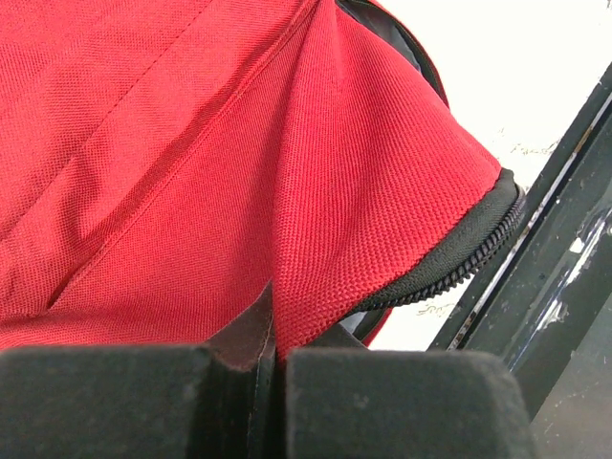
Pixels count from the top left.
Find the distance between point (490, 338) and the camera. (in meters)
About 0.378 meters

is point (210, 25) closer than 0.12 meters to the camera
No

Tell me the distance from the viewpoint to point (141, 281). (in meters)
About 0.225 meters

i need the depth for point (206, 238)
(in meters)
About 0.228 meters

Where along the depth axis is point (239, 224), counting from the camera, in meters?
About 0.225 meters

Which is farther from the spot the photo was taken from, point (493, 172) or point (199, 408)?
Point (493, 172)

